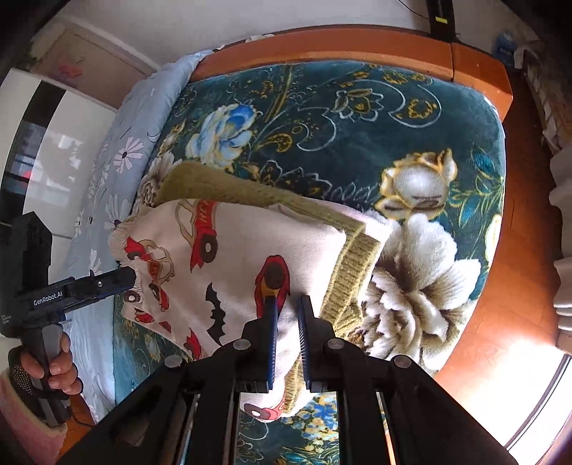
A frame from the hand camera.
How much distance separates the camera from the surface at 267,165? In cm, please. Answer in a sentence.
The depth of the surface at 267,165 is 33.2 centimeters.
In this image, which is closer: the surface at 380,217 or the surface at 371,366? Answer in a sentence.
Of the surface at 380,217 and the surface at 371,366, the shallower in depth is the surface at 371,366.
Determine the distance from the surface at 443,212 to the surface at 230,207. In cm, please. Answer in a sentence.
The surface at 443,212 and the surface at 230,207 sit about 23.7 centimeters from each other.
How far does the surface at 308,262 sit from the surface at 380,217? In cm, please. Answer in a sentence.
The 3D distance between the surface at 380,217 and the surface at 308,262 comes to 15.9 centimeters.
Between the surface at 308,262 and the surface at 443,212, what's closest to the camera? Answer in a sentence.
Of the surface at 308,262 and the surface at 443,212, the shallower in depth is the surface at 308,262.
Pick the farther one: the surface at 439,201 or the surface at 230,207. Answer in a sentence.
For the surface at 439,201 versus the surface at 230,207, the deeper object is the surface at 439,201.
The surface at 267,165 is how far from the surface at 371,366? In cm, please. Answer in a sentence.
Measured point to point, the surface at 371,366 and the surface at 267,165 are 32.0 centimeters apart.
